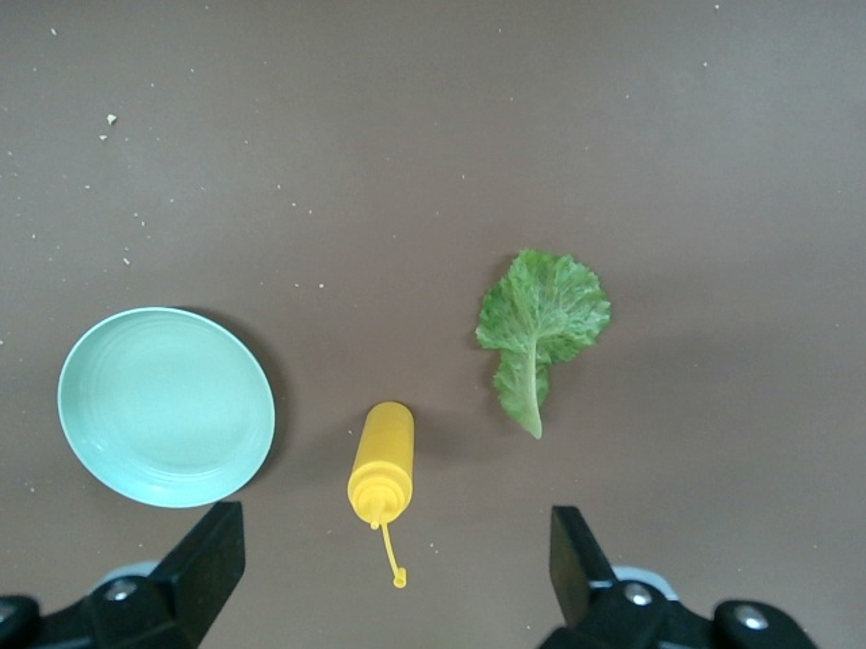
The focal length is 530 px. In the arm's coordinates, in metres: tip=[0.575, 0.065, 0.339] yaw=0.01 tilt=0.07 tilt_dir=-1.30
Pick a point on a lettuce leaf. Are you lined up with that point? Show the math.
Lettuce leaf: at (545, 311)
Where the gripper would land: (414, 324)
Offset right in the picture: about 0.121 m
Offset up in the picture: about 0.013 m
Picture right, in the arm's axes = (cos(yaw), sin(yaw)) = (cos(0.01), sin(0.01)) = (1.000, 0.010)
Picture up, in the arm's axes = (-sin(yaw), cos(yaw)) = (-0.010, 1.000)
Move = offset right * picture right + offset up * picture up = 0.121 * (1.000, 0.010) + 0.013 * (-0.010, 1.000) = (0.121, 0.014) m
Goal = tip + move = (0.575, 0.065) + (0.121, 0.014) = (0.696, 0.079) m
Distance to move = sqrt(0.121^2 + 0.014^2) = 0.122 m
Lined up (within 0.02 m)? 0.122 >= 0.02, so no
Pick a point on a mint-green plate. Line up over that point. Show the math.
Mint-green plate: at (167, 399)
Where the gripper would land: (414, 324)
Offset right in the picture: about -0.241 m
Offset up in the picture: about -0.068 m
Picture right, in the arm's axes = (cos(yaw), sin(yaw)) = (cos(0.01), sin(0.01)) = (1.000, 0.010)
Picture up, in the arm's axes = (-sin(yaw), cos(yaw)) = (-0.010, 1.000)
Move = offset right * picture right + offset up * picture up = -0.241 * (1.000, 0.010) + (-0.068) * (-0.010, 1.000) = (-0.240, -0.070) m
Goal = tip + move = (0.575, 0.065) + (-0.240, -0.070) = (0.335, -0.005) m
Distance to move = sqrt((-0.240)^2 + (-0.070)^2) = 0.250 m
Lined up before moving (within 0.02 m)? 0.250 >= 0.02, so no
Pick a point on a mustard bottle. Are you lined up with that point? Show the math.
Mustard bottle: at (380, 480)
Where the gripper would land: (414, 324)
Offset right in the picture: about -0.024 m
Offset up in the picture: about -0.085 m
Picture right, in the arm's axes = (cos(yaw), sin(yaw)) = (cos(0.01), sin(0.01)) = (1.000, 0.010)
Picture up, in the arm's axes = (-sin(yaw), cos(yaw)) = (-0.010, 1.000)
Move = offset right * picture right + offset up * picture up = -0.024 * (1.000, 0.010) + (-0.085) * (-0.010, 1.000) = (-0.023, -0.085) m
Goal = tip + move = (0.575, 0.065) + (-0.023, -0.085) = (0.552, -0.020) m
Distance to move = sqrt((-0.023)^2 + (-0.085)^2) = 0.088 m
Lined up (within 0.02 m)? 0.088 >= 0.02, so no
